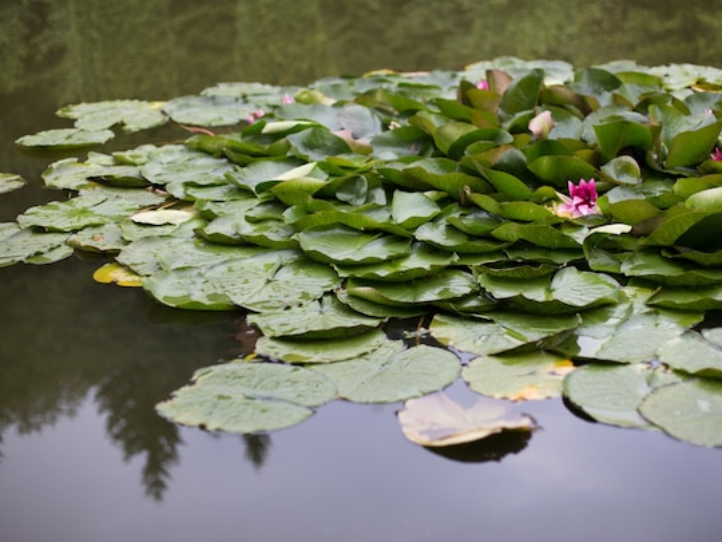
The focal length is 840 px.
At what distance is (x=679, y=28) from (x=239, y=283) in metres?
4.31

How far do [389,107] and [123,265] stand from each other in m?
1.28

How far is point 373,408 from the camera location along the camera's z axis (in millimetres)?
1574

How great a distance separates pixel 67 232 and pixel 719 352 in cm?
173

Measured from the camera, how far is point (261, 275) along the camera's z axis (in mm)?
1999

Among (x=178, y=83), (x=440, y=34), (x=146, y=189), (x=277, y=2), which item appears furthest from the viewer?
(x=277, y=2)

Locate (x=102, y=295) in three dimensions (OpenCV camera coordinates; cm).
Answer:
(-64, 6, 205)

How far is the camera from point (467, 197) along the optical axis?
7.25ft

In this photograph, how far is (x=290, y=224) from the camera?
7.18 ft

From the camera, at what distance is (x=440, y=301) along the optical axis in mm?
1832

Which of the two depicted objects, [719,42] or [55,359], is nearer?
[55,359]

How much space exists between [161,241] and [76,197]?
1.79 ft

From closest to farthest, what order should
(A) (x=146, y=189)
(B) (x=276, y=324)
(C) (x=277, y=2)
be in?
(B) (x=276, y=324) < (A) (x=146, y=189) < (C) (x=277, y=2)

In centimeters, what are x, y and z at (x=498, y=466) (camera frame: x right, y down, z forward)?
(23, 33, 142)

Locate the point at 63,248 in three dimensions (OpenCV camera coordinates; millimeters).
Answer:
(-819, -63, 2283)

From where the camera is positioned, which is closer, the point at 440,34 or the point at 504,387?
the point at 504,387

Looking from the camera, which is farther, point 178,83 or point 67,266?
point 178,83

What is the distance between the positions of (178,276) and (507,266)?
2.60 ft

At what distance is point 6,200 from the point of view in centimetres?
267

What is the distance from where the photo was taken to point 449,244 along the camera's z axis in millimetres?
2005

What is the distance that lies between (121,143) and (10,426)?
6.08 feet

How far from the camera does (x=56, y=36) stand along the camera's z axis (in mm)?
5460

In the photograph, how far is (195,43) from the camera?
17.1 feet
